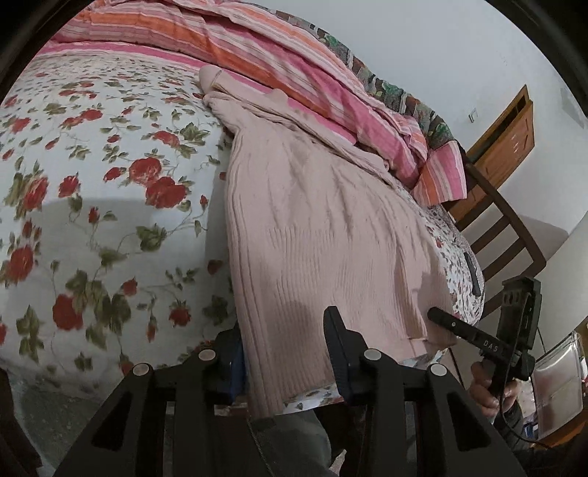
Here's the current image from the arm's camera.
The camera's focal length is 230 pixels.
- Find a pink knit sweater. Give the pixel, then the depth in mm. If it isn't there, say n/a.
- (323, 235), 165 mm
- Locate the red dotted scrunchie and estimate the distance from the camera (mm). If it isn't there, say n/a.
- n/a
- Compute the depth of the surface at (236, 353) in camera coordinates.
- 83 mm
